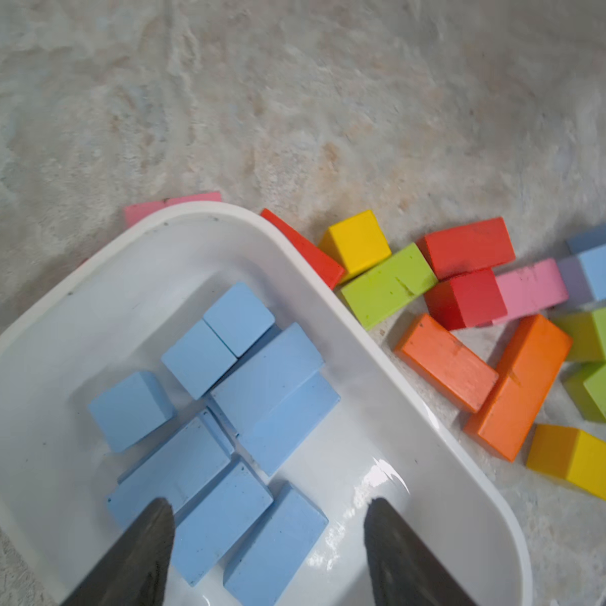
<question>Viewing this photo the right way up, on which side of the green block at x=401, y=279 does the orange block at x=539, y=348 appear: left or right?</question>
<answer>right</answer>
<question>If a level laser beam moves upward across the image from its bottom, which of the green block at x=401, y=279 or the yellow cube at x=569, y=455 does it cross first?</question>
<answer>the yellow cube</answer>
<question>Explaining to a person looking back at the camera: is the green block at x=401, y=279 on their left or right relative to the orange block at x=539, y=348?</question>
<answer>right</answer>
<question>In a NumPy image array indexed as img[row, col] with row 0 at the top, is the row index of the orange block at x=539, y=348 smaller than that of the yellow cube at x=569, y=455?</question>
<answer>yes</answer>
